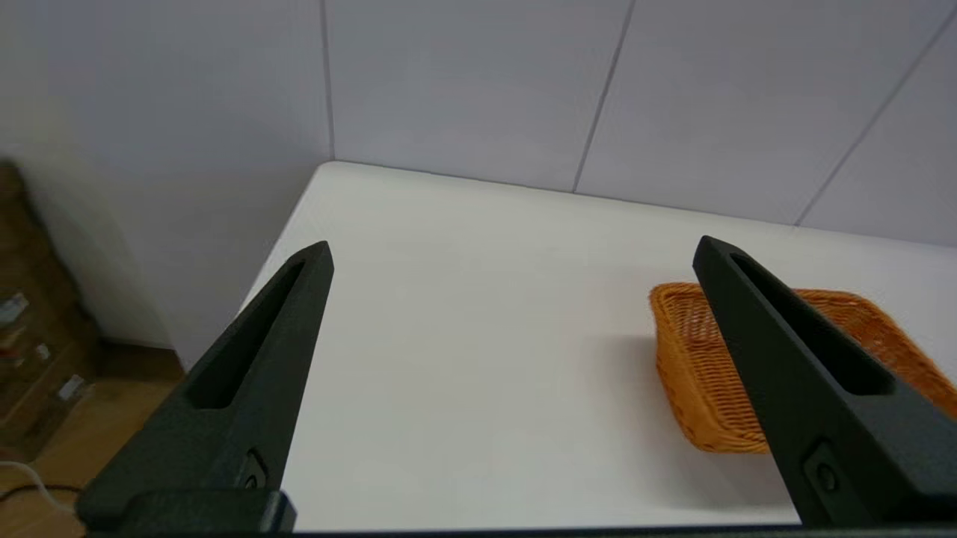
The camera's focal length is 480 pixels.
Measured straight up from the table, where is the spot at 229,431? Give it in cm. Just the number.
36.4
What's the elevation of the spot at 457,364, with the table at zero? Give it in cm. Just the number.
0.0
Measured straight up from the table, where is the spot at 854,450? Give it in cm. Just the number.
37.2
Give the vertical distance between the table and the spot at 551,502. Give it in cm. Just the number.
0.0
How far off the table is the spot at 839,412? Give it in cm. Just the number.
37.3
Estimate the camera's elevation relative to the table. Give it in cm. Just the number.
43.0
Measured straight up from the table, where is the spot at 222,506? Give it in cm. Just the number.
36.8
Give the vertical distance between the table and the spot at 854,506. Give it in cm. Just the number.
36.6
